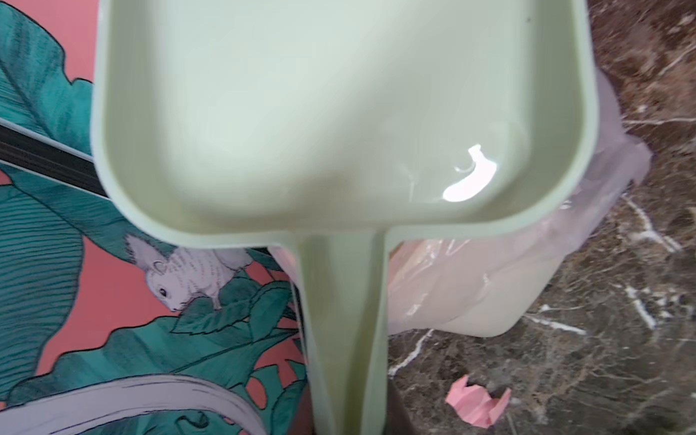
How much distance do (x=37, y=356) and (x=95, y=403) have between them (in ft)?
0.247

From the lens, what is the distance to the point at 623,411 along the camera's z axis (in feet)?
1.029

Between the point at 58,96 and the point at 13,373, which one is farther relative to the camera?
the point at 58,96

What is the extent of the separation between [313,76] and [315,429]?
0.278 ft

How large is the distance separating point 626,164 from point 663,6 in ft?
0.942

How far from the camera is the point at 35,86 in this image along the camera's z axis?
0.438m

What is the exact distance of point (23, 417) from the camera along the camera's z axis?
1.094ft

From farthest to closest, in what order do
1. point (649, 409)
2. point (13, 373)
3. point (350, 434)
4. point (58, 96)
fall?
point (58, 96) > point (13, 373) > point (649, 409) > point (350, 434)

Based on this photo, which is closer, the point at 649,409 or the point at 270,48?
the point at 270,48

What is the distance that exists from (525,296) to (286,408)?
0.417 meters

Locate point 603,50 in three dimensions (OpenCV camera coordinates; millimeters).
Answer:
(331, -202, 424)

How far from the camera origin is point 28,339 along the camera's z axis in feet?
1.213

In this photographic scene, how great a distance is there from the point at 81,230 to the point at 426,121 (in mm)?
555

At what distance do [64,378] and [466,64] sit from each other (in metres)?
0.483

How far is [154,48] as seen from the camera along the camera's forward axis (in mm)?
97

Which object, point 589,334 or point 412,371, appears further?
point 412,371

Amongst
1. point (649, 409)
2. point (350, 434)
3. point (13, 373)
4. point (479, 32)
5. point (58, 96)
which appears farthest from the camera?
point (58, 96)

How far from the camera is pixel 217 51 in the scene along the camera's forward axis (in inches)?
3.93

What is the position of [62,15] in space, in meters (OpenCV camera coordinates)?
(-0.342, -0.228, 0.398)

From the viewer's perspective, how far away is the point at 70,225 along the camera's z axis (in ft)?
1.552

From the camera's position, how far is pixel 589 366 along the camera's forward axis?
0.340m

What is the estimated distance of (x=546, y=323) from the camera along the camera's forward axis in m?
0.375

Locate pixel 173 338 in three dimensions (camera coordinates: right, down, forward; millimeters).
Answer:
(-248, 159, 489)
